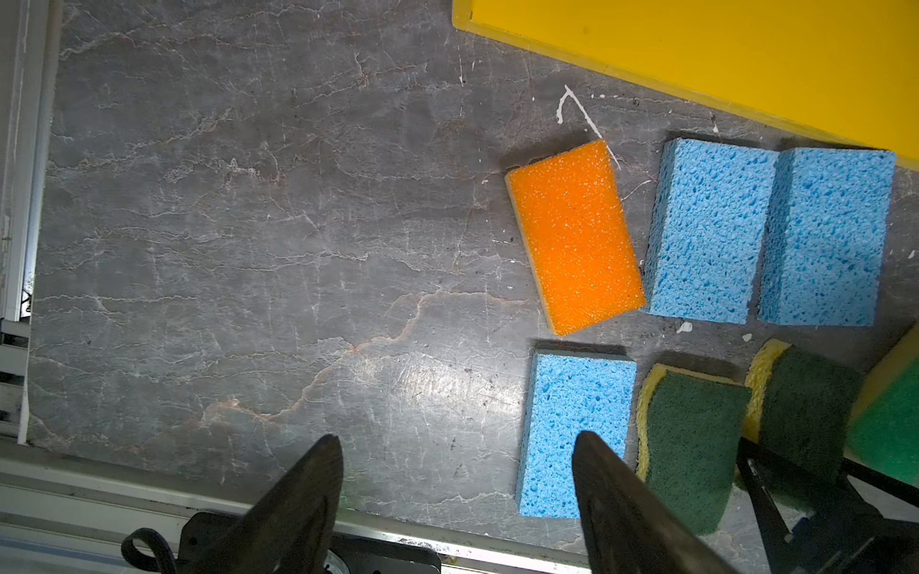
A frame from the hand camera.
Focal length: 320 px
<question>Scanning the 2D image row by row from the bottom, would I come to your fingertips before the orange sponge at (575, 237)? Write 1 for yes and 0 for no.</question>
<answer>1</answer>
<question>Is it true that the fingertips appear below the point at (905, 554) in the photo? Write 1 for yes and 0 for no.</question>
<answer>0</answer>
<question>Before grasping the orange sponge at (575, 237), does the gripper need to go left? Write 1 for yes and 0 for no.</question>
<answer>0</answer>
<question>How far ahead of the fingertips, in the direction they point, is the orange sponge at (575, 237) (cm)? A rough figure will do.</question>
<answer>15 cm</answer>
